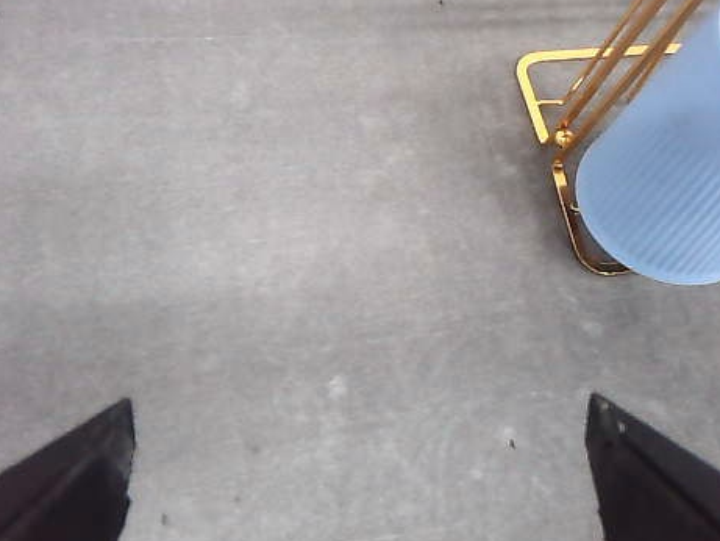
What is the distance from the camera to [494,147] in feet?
1.21

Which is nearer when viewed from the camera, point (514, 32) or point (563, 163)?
point (563, 163)

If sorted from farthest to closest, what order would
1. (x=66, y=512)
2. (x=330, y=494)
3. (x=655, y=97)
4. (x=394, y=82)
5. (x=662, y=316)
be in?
(x=394, y=82) > (x=662, y=316) > (x=330, y=494) > (x=655, y=97) > (x=66, y=512)

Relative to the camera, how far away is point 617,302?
0.34 meters

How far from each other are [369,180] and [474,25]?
12.0 centimetres

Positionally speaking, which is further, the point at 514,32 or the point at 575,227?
the point at 514,32

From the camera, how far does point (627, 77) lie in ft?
0.95

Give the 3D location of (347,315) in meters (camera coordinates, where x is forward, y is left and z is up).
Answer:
(0.324, 0.006, -0.020)

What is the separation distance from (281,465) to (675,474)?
21.7 cm

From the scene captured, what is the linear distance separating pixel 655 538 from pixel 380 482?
8.11 inches

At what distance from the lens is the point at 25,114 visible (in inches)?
13.30

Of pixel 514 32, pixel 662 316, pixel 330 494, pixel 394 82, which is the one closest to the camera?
pixel 330 494

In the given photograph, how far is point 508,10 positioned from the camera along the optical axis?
0.41m

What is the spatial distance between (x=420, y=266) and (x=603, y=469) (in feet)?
0.73

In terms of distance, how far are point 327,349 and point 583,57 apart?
0.23m

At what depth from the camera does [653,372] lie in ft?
1.10

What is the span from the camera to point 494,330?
331 mm

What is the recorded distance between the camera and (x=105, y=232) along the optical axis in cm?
32.2

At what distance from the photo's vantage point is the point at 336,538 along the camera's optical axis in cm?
28.8

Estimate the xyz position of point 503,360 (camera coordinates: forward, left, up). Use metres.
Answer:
(0.326, -0.066, -0.041)

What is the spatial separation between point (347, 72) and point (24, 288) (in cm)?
19.0

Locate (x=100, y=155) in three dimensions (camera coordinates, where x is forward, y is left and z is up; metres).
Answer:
(0.336, 0.123, 0.054)
